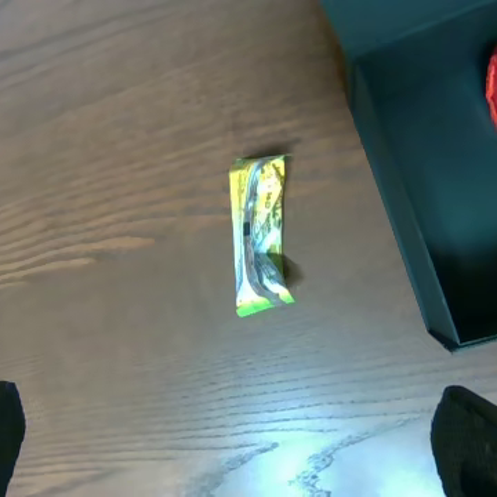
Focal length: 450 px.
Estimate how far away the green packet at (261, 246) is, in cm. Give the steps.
True size ≈ 11.5 cm
Opposite edges: (258, 158), (264, 310)
Size in the image = √((264 − 258)² + (310 − 158)²) = 152 px
Distance = focal length × true size ÷ size in the image = 450 × 11.5 ÷ 152 = 34.0 cm
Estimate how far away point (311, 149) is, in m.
0.353
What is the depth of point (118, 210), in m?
0.398
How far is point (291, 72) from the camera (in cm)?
36.0
